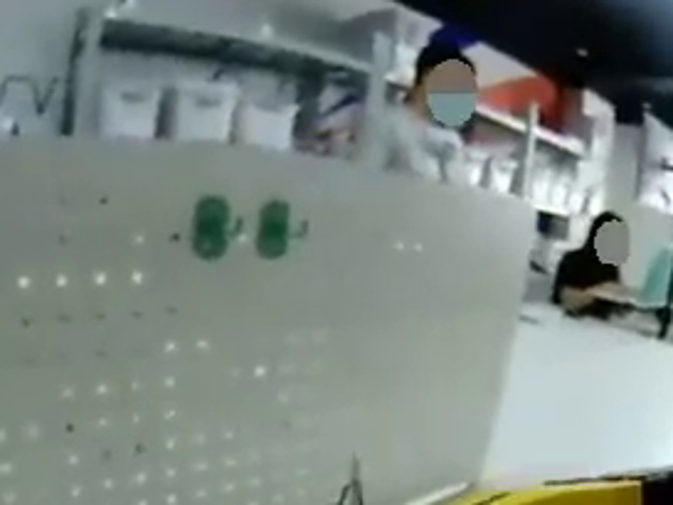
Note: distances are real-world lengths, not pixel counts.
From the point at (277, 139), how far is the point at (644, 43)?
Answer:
approx. 124.9 in
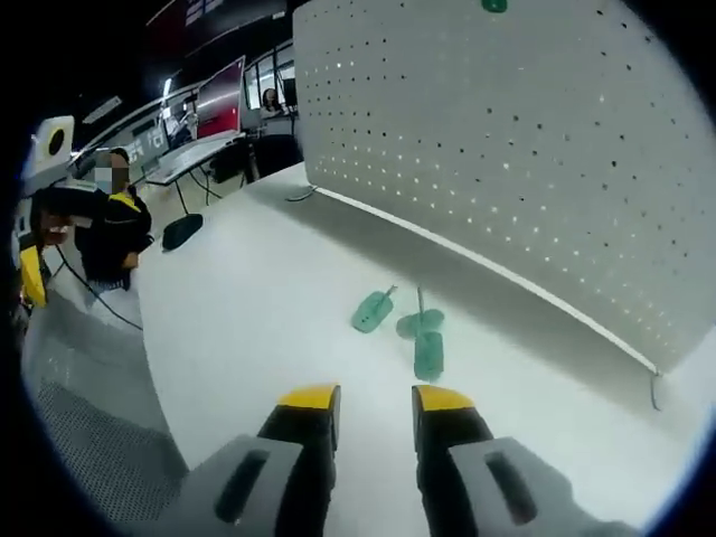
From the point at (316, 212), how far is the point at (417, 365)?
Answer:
approx. 11.4 in
